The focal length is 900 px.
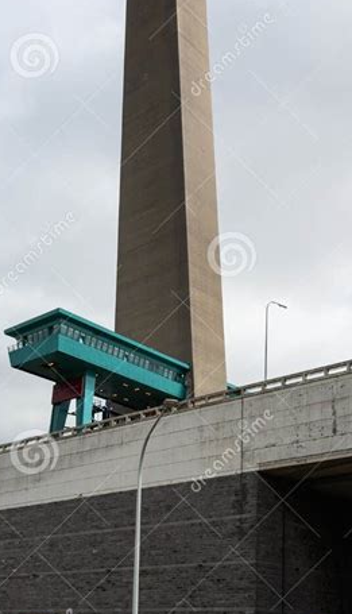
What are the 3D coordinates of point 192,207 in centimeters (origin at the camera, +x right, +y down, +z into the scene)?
(133, -834, 7666)

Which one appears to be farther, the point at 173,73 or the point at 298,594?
the point at 173,73

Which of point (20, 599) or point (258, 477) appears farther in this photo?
point (20, 599)

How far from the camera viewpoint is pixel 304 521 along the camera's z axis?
43.8 meters

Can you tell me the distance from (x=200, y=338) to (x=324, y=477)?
33.2 metres

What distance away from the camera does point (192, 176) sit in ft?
255

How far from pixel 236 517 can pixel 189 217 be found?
3858cm

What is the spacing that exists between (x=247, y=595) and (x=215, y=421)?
848cm

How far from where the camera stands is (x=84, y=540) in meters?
49.3

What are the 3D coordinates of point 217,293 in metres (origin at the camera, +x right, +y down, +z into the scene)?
(3.62, -1.14, 78.96)

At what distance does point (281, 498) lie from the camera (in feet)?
140

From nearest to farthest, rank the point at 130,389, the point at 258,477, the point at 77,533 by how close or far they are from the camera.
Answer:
the point at 258,477 < the point at 77,533 < the point at 130,389

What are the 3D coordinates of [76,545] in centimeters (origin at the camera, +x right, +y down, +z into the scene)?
(-560, 1342, 4974)

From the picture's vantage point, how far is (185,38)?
3184 inches

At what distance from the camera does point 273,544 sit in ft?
137

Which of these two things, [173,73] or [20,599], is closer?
[20,599]

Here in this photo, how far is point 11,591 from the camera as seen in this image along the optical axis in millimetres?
53217

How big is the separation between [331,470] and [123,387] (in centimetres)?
3227

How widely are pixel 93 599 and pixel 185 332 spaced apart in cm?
3030

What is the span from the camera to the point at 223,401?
1744 inches

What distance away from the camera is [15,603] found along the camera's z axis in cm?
5260

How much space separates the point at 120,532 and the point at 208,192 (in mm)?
39609

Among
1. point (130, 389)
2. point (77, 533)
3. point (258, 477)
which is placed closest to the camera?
point (258, 477)
